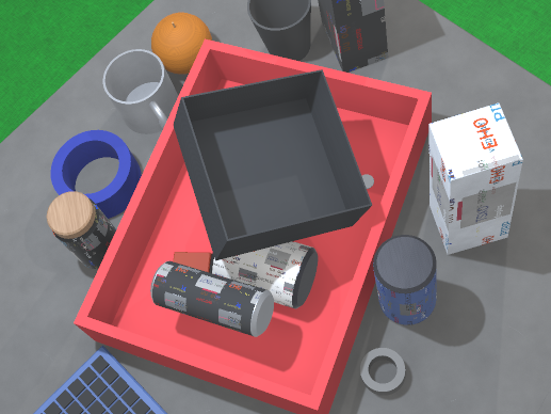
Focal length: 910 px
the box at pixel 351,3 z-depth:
1084 mm
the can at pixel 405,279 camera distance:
956 mm
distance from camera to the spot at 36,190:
1213 mm
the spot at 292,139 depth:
1093 mm
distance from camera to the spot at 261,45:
1251 mm
